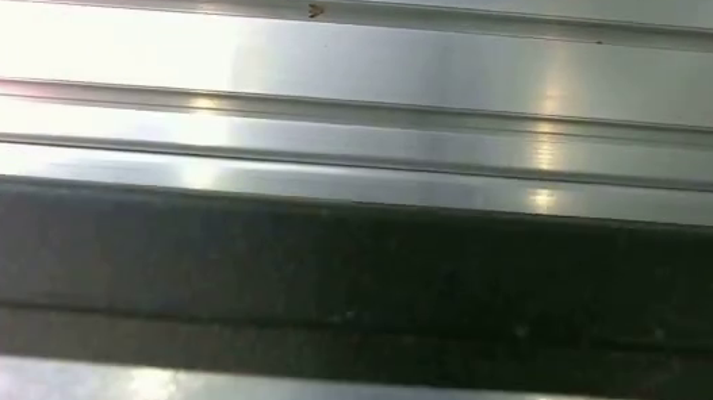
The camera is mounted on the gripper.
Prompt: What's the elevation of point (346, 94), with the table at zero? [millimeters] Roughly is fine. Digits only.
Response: 0

